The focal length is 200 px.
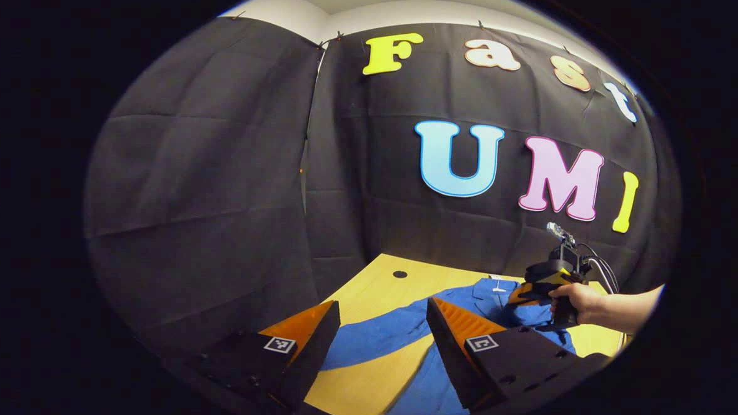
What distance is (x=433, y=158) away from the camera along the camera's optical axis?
72.4 cm

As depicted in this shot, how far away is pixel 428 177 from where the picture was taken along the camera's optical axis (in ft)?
2.448

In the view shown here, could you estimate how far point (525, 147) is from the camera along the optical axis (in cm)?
54.2

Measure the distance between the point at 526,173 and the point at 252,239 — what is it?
113.0 centimetres

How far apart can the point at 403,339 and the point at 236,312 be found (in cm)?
72.6

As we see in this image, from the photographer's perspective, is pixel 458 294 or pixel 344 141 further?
pixel 344 141

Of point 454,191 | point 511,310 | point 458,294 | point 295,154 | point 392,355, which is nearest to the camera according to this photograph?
point 392,355

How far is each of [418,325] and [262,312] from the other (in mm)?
739

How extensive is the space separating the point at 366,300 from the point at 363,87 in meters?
1.000

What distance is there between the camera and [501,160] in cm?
60.4

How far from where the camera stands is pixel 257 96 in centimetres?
64.6

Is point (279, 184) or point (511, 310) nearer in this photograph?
point (511, 310)

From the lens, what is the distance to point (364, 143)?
2.777 ft

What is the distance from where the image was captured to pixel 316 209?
975 millimetres

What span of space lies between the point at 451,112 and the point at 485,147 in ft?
0.660

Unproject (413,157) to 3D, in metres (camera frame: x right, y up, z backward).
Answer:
(0.175, 0.229, -0.759)

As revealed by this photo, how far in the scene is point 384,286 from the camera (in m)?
0.637

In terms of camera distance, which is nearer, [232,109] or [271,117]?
[232,109]

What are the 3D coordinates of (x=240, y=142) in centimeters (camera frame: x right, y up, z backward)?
(-52.8, 30.6, -65.7)

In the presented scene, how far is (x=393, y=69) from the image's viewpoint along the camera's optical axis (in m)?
0.709

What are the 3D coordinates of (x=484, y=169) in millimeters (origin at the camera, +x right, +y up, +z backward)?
(424, 168, -642)

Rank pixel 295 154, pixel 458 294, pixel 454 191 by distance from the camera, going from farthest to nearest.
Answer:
pixel 295 154
pixel 454 191
pixel 458 294

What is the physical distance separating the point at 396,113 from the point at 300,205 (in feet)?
2.140
